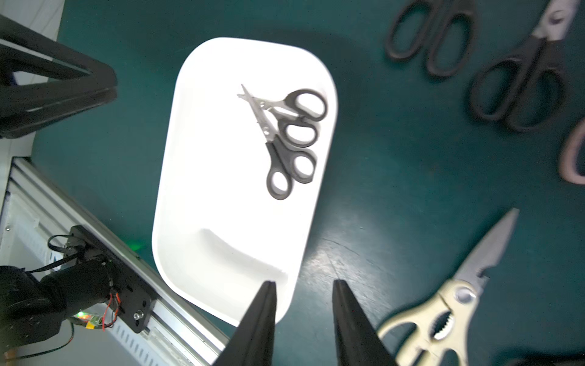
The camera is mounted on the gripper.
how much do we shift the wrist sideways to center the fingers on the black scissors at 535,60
Maybe 20.2 centimeters to the right.
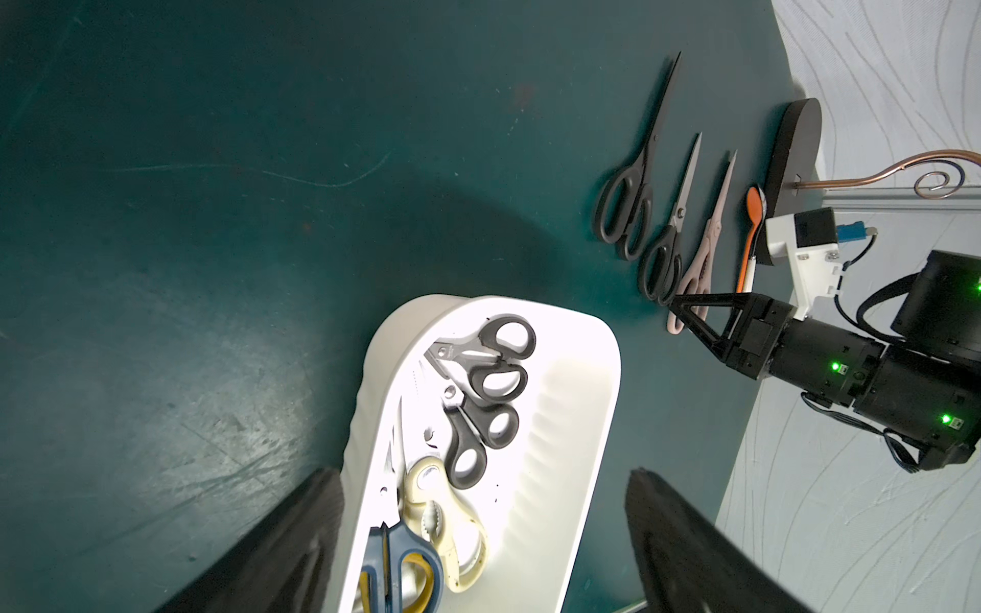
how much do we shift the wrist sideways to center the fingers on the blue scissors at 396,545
Maybe 5.0 centimeters to the left.
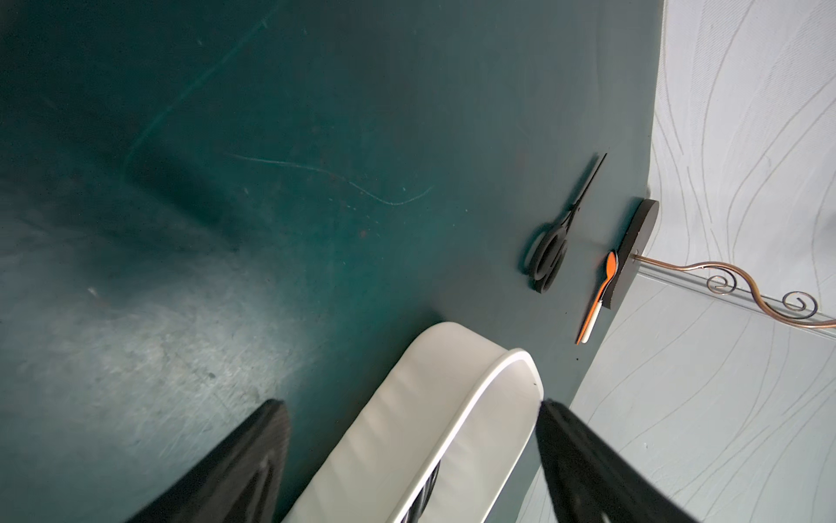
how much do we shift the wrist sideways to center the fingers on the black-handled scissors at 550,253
Maybe 14.8 centimeters to the right.
